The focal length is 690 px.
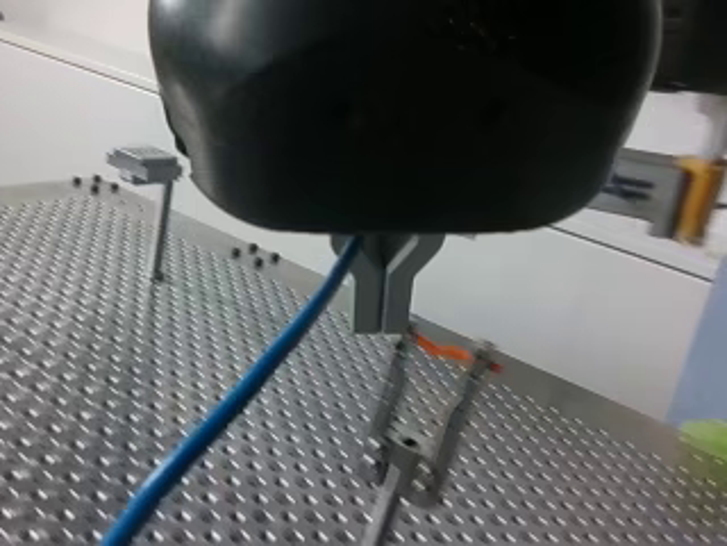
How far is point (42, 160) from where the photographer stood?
1.594 meters

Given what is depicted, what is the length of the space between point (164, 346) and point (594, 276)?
2.353ft

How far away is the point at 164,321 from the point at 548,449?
306 mm

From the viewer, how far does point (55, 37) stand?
5.499 feet

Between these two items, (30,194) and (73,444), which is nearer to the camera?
(73,444)

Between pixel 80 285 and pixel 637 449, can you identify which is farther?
pixel 80 285

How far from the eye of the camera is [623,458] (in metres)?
0.514

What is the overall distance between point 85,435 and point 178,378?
0.088 m

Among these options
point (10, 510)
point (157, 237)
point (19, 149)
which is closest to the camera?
point (10, 510)

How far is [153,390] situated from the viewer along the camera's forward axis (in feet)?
1.470

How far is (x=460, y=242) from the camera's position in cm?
112.3

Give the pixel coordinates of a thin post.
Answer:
[403,453]

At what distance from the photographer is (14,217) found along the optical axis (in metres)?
0.667

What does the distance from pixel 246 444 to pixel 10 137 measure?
4.947ft

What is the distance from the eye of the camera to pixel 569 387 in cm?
60.2

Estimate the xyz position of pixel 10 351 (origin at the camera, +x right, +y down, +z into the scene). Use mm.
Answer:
(-235, 52, 448)

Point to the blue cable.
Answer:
[232, 403]

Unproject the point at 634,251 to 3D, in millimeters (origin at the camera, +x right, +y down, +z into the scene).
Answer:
(383, -30, 1005)

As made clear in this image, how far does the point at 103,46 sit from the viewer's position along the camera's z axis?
5.554ft
